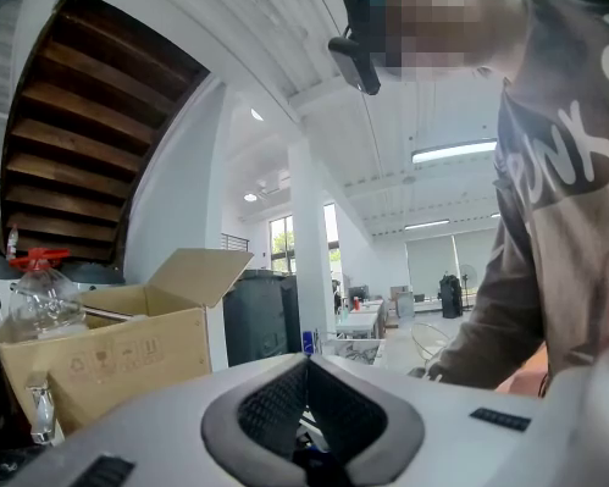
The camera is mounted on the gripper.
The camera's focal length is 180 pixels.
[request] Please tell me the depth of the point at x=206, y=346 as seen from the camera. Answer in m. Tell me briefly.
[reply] It's 0.47 m away.
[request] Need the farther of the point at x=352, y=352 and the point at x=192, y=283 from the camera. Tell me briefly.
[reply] The point at x=352, y=352 is further away.
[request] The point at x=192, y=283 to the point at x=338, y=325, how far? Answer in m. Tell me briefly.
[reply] Roughly 1.56 m.
